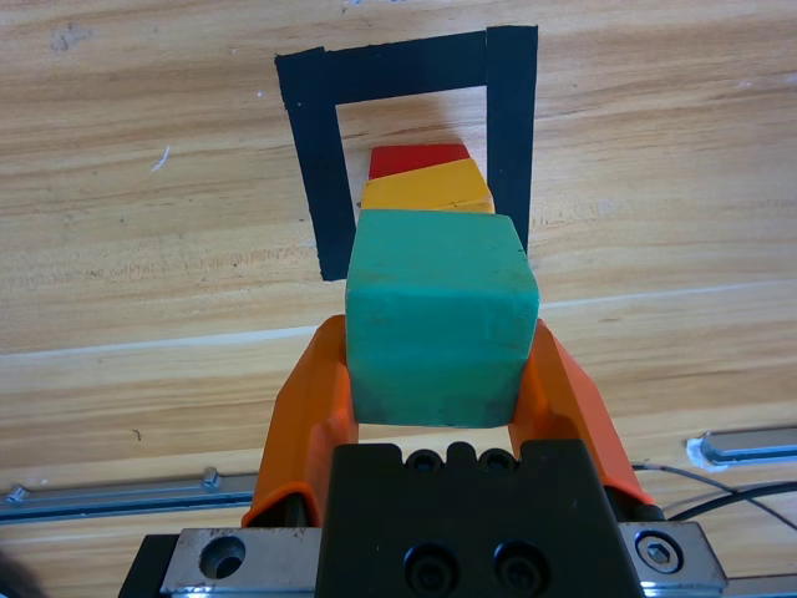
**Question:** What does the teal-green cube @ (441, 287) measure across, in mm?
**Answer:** 39 mm

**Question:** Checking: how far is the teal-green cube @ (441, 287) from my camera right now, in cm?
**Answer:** 10.0 cm

